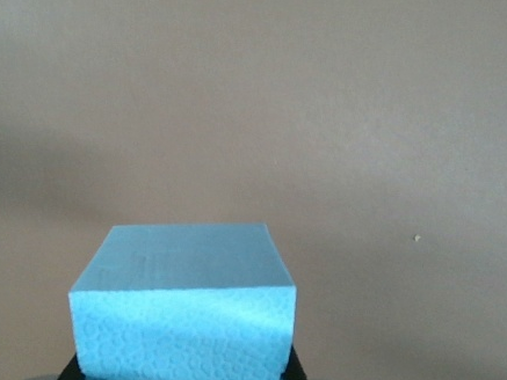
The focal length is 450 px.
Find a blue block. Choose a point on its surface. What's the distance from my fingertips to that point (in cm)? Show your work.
Where the fingertips would meet: pixel (190, 371), depth ≈ 16.4 cm
Blue block: pixel (182, 309), depth ≈ 11.5 cm
Forward = object depth - fingertip depth = 11.5 - 16.4 = -4.9 cm
Right of the fingertips ≈ 0.1 cm
Down from the fingertips ≈ -3.4 cm
Total distance = sqrt(forward^2 + right^2 + down^2) = sqrt((-4.9)^2 + 0.1^2 + (-3.4)^2) = 6.0 cm
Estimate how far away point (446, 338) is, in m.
0.423
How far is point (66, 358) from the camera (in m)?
0.393
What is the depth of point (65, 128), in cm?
35.4
